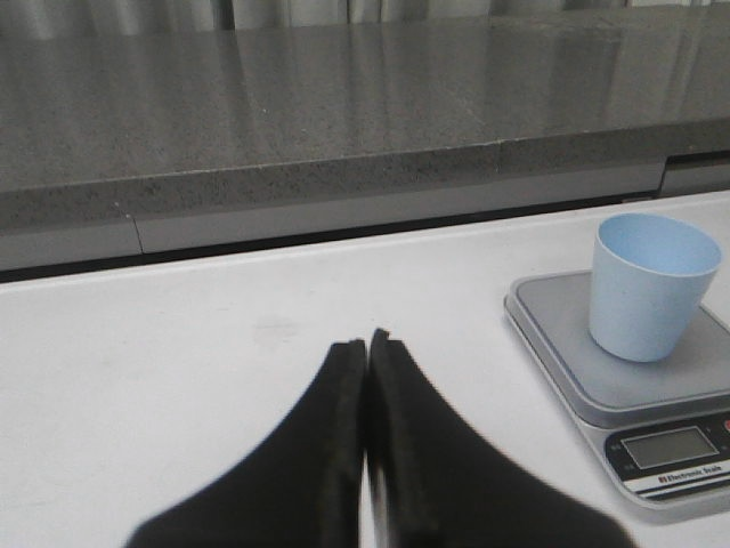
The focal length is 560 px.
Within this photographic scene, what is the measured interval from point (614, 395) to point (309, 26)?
3.068 ft

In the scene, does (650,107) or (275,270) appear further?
(650,107)

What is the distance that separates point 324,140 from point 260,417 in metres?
0.300

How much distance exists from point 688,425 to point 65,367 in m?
0.456

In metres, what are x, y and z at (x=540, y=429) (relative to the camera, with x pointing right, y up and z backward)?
(0.120, -0.125, -0.387)

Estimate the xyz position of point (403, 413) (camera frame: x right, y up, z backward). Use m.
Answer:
(0.006, -0.025, -0.085)

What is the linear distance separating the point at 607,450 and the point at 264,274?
33.8 centimetres

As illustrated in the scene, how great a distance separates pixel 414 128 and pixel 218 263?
253mm

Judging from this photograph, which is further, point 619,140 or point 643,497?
point 619,140

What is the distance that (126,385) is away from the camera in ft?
1.415

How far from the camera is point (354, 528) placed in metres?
0.073

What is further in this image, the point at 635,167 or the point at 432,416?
the point at 635,167

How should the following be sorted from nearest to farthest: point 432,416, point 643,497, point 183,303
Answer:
point 432,416, point 643,497, point 183,303

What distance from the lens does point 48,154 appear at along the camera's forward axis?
566mm

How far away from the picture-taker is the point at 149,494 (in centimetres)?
35.1

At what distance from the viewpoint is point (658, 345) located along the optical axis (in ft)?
1.237

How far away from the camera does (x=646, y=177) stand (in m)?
0.657

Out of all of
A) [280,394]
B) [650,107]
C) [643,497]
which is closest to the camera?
[643,497]

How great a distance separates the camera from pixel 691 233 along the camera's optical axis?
0.381 m

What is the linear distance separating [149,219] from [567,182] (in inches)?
17.73

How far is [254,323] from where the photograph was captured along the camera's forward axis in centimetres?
49.0

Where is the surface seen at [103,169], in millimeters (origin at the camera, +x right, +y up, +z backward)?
(-249, 75, -534)

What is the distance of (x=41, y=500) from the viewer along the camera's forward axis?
349 millimetres
